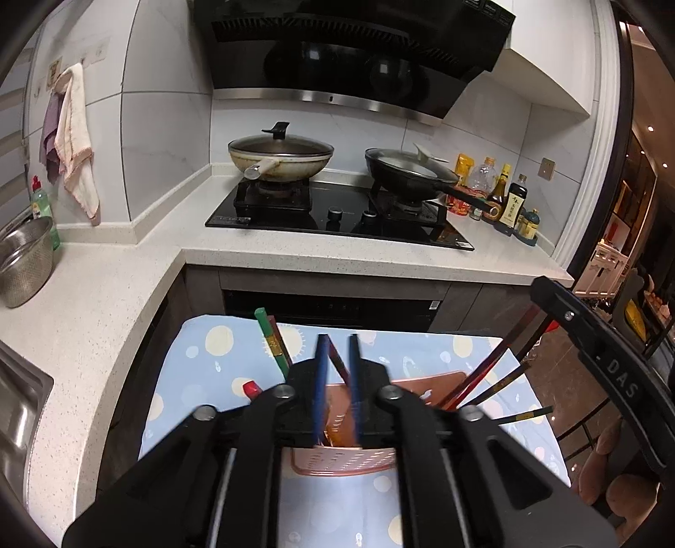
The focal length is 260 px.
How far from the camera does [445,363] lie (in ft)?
1.414

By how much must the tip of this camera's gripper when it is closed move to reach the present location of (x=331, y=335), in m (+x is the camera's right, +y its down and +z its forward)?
(-0.009, 0.068, 0.291)

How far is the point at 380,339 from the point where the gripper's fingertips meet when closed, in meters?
0.324

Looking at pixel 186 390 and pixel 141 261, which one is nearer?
pixel 186 390

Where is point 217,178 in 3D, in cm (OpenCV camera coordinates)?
(-48.3, -38.2, 91.5)

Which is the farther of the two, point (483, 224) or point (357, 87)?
point (483, 224)

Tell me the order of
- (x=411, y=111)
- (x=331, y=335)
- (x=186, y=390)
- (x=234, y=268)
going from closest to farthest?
(x=186, y=390), (x=331, y=335), (x=234, y=268), (x=411, y=111)

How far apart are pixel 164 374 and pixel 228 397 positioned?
0.117 metres

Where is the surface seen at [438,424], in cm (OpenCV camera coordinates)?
(3.2, 4.7, 6.6)

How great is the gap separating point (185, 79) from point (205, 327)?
0.723m

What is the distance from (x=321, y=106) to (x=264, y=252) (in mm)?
684

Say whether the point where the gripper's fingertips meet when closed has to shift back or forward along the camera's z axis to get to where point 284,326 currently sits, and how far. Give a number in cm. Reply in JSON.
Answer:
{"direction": "forward", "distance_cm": 29.3}

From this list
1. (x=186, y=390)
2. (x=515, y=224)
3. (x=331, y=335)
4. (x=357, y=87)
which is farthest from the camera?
(x=515, y=224)

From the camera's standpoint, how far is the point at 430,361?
1.407ft

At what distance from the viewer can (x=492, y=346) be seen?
0.472 metres

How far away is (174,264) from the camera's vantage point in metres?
0.460

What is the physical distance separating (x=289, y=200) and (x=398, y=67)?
0.593 metres

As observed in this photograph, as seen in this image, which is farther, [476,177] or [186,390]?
[476,177]

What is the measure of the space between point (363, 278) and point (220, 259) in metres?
0.326

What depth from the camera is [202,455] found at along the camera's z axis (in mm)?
48

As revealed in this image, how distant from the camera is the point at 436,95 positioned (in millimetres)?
731

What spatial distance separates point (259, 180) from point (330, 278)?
380 mm

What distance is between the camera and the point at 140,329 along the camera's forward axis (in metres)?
0.328

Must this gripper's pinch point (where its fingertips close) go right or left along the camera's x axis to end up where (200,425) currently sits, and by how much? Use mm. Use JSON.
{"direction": "left", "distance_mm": 40}

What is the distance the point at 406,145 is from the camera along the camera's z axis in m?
0.967

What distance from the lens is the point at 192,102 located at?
61.4cm

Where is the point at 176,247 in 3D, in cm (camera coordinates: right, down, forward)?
(-35.7, -5.8, 49.4)
